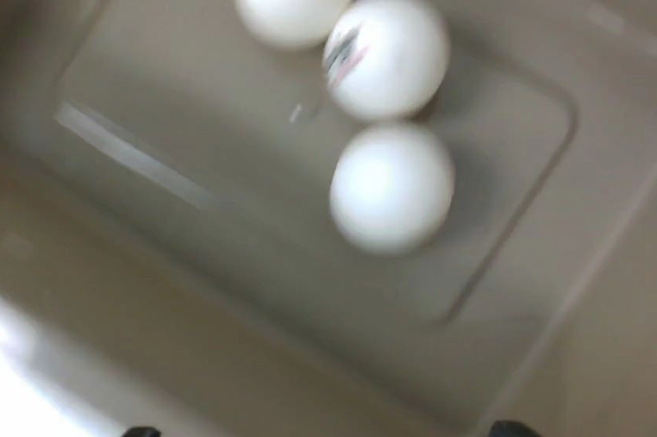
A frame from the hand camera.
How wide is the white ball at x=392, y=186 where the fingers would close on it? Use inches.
Close to 1.6 inches.
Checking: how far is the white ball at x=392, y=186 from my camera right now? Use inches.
Somewhere near 9.0 inches.
